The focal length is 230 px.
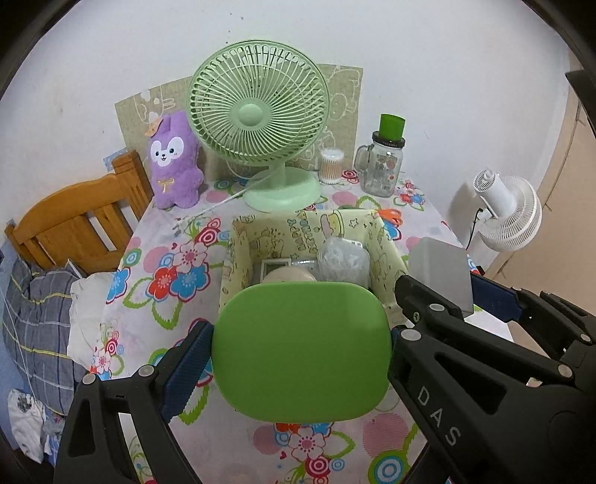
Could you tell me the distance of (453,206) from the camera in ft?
2.419

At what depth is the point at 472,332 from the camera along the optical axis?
0.062m

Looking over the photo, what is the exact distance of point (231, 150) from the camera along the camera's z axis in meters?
0.319

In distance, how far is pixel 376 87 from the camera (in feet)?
1.356

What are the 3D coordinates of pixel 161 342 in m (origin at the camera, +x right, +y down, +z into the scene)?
(-0.201, 0.118, 0.270)

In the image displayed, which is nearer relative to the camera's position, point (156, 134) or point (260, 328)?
point (260, 328)

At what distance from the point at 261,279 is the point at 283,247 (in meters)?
0.055

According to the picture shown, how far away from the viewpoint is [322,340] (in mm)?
103

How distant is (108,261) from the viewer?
629mm

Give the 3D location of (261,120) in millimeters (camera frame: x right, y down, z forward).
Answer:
(-54, -194, 271)

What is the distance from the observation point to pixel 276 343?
10.3 cm

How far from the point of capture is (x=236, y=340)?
0.339 feet

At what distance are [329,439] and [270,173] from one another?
469 millimetres

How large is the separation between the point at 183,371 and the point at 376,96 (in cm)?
61.8

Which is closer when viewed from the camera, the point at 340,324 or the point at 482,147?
the point at 340,324

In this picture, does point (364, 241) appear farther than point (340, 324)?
Yes

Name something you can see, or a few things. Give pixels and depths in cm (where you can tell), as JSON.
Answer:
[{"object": "purple plush toy", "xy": [173, 159], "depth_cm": 39.7}, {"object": "cotton swab tub", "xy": [331, 165], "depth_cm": 48.8}, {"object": "wide green rounded case", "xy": [301, 350], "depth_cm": 10.1}, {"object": "wooden chair", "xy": [78, 227]}, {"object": "green desk fan", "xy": [257, 123], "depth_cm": 27.4}, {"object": "yellow fabric bin", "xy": [238, 256], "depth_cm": 27.0}]

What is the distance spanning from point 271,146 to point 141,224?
0.369 metres
